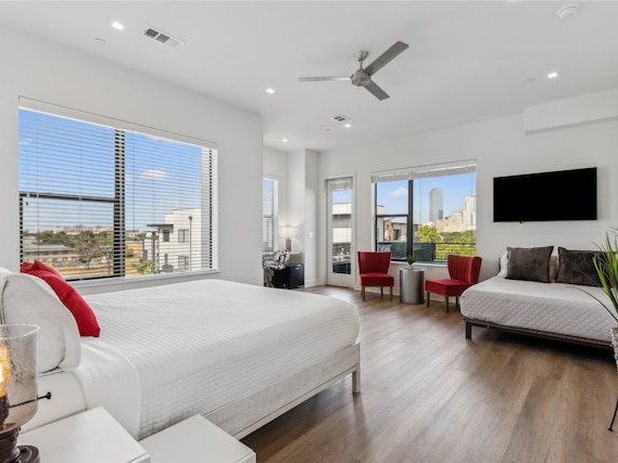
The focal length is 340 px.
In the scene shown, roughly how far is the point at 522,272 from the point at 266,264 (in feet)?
13.3

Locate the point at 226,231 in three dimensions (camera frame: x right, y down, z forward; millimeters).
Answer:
(-1106, -1, 4498)

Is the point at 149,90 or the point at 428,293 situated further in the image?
the point at 428,293

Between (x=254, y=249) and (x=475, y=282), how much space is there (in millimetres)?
3215

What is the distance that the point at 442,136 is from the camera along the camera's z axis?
5540 millimetres

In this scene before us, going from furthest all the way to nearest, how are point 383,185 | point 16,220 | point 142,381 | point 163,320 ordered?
point 383,185, point 16,220, point 163,320, point 142,381

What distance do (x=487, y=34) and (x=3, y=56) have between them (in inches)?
161

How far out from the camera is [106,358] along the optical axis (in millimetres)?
1363

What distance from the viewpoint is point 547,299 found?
3.23 metres

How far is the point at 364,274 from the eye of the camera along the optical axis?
5.88 meters

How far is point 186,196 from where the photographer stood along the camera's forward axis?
423 cm

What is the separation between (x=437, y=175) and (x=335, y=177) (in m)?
2.09

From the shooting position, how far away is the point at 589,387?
2.52 meters

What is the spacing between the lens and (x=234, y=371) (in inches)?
62.7

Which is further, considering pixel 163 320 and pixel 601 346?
pixel 601 346

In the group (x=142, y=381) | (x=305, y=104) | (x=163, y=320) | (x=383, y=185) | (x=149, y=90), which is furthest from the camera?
(x=383, y=185)

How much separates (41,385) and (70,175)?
8.97ft

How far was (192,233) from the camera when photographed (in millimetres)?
4300

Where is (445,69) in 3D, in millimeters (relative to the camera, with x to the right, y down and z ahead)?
(1435, -1698, 3506)

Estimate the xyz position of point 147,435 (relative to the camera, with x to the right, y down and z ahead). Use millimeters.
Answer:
(-637, 803, 1323)

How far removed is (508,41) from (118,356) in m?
3.74

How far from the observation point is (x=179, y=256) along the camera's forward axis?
4.16m

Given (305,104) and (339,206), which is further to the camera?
(339,206)
